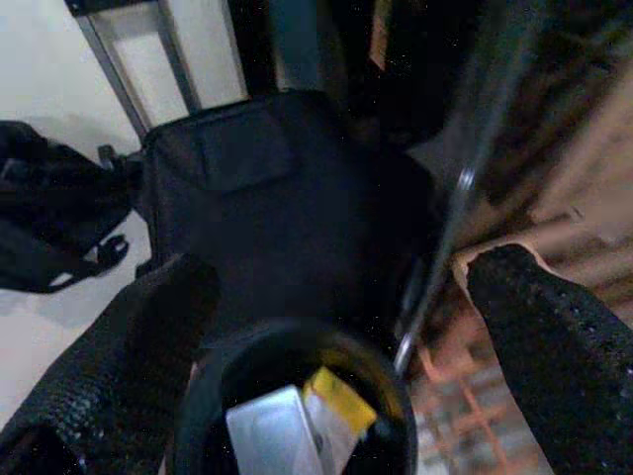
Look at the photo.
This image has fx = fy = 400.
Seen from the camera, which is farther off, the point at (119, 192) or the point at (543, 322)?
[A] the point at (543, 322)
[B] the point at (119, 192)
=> B
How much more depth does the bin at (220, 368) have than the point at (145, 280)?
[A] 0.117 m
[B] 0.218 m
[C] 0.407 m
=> C
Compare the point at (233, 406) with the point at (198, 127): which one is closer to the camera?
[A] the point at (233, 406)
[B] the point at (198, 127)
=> A
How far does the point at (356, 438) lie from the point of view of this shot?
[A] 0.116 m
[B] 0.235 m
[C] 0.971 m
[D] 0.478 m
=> D
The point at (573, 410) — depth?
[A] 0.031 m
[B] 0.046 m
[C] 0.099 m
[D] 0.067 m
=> D
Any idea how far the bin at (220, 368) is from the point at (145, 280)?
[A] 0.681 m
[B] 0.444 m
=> B
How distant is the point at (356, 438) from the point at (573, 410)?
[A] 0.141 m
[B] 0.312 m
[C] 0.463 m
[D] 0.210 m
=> C
